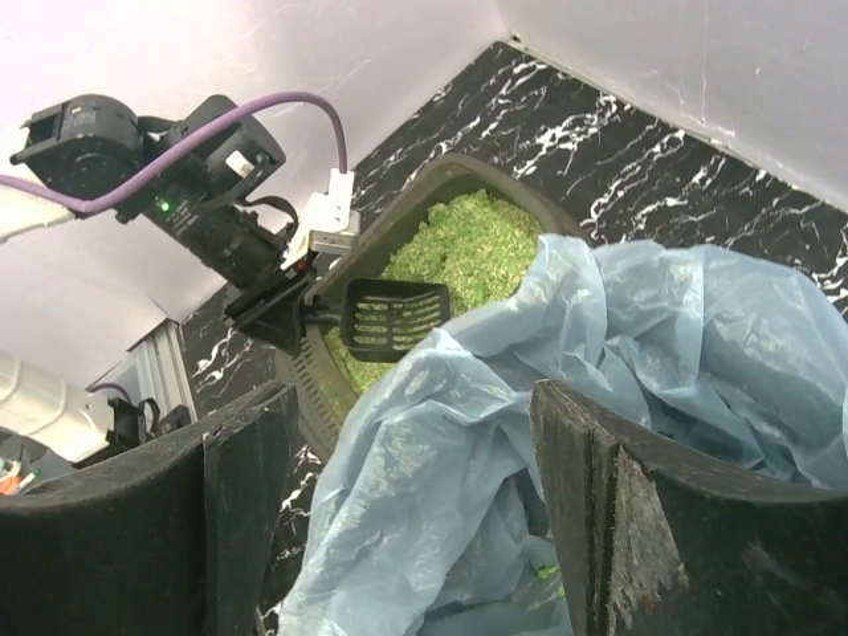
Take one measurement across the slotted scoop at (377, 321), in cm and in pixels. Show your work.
Actual size ≈ 9.0 cm
Endpoints: (375, 360), (380, 279)
Size in the image = √((380 - 375)² + (360 - 279)²) = 81 px
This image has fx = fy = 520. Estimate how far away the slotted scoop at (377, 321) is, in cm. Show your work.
Depth = focal length × actual size / size in the image = 520 × 9.0 / 81 = 57.8 cm
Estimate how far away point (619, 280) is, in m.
0.23
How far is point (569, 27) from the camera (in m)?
0.68
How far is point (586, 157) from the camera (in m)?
0.64
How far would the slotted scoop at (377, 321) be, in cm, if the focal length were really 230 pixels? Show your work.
Depth = focal length × actual size / size in the image = 230 × 9.0 / 81 = 25.6 cm
